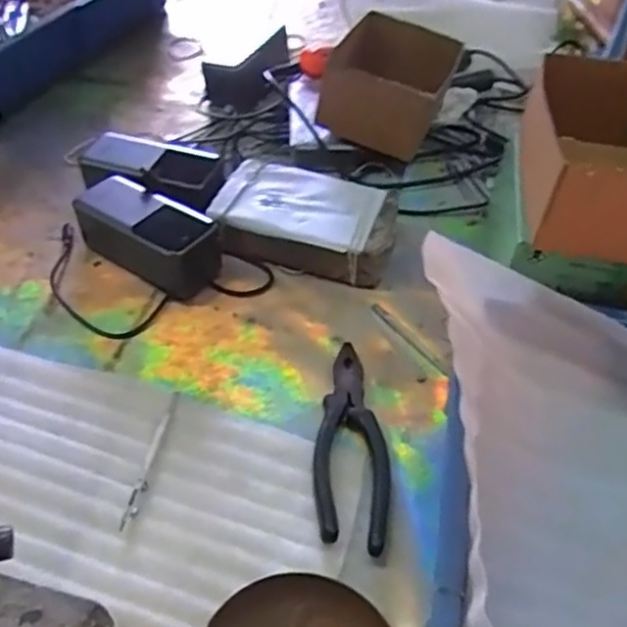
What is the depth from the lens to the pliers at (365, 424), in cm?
46.4
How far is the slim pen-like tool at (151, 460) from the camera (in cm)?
45.7
